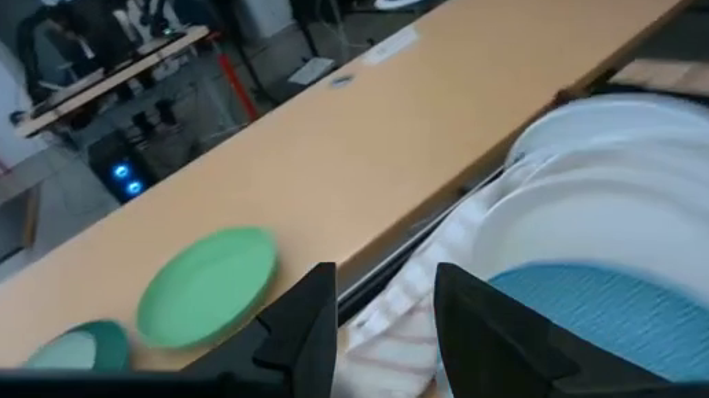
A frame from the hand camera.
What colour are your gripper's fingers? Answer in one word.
Black
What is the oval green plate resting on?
The green plate is resting on the light wood-coloured tabletop.
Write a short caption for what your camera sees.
A robot gripper hovers by a tabletop with plates and dishes in a cluttered workspace.
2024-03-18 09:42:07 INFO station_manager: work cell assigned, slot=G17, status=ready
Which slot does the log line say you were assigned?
The log line gives the slot as G17.
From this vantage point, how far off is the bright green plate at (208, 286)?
Approx. 0.719 m
